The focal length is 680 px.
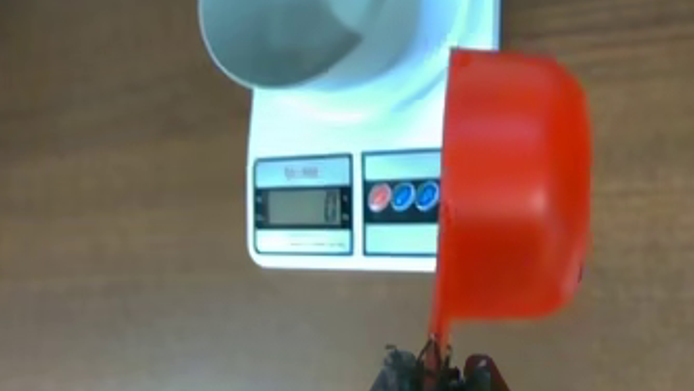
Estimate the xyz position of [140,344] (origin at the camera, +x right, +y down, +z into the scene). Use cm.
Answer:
(-13.1, 9.5, 47.2)

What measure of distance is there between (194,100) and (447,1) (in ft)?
0.694

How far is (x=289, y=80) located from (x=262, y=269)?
0.128 meters

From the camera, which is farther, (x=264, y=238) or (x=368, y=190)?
(x=264, y=238)

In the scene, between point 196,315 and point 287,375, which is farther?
point 196,315

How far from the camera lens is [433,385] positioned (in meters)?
0.084

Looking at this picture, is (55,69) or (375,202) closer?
(375,202)

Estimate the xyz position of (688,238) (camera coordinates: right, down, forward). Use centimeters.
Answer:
(15.8, 2.0, 29.5)

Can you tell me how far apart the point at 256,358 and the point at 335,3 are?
0.212 m

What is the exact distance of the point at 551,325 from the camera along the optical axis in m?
0.326

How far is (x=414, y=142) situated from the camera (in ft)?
1.164

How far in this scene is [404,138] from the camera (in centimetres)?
35.8

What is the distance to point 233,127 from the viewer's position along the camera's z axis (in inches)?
17.92

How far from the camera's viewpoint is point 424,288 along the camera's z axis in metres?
0.366

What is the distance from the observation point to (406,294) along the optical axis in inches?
14.61

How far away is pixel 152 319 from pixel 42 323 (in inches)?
4.20

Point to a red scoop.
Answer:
(510,186)

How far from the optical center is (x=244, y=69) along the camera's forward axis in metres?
0.353
